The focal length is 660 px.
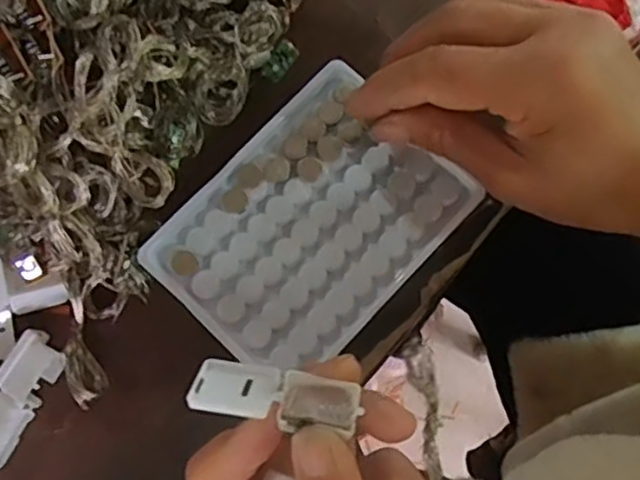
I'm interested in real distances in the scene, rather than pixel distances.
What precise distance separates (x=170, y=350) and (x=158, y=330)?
0.43 inches

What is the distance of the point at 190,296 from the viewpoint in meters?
0.29

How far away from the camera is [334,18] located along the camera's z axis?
335mm

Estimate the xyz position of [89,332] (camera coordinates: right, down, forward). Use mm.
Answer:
(-104, 42, 299)

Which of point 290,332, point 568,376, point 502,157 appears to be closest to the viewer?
point 502,157

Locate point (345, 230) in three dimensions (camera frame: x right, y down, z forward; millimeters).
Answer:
(12, -4, 294)

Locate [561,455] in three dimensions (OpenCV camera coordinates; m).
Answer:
(0.115, 0.102, 0.313)

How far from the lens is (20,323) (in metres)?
0.30

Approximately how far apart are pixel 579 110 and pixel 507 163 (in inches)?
1.38

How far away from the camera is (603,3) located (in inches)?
12.92

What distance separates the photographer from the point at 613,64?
0.745 feet

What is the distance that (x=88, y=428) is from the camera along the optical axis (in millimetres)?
293

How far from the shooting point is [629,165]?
0.742 ft

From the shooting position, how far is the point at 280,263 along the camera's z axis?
0.955 feet

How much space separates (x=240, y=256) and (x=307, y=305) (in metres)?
0.04

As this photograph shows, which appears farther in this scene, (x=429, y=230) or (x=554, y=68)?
(x=429, y=230)

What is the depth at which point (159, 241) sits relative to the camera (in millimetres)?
296

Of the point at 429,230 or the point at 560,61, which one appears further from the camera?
the point at 429,230

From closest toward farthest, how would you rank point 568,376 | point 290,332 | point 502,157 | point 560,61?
point 560,61
point 502,157
point 290,332
point 568,376

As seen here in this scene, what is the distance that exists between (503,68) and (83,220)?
0.17 metres

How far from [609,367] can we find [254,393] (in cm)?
27.8

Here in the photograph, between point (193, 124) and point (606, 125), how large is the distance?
0.551ft
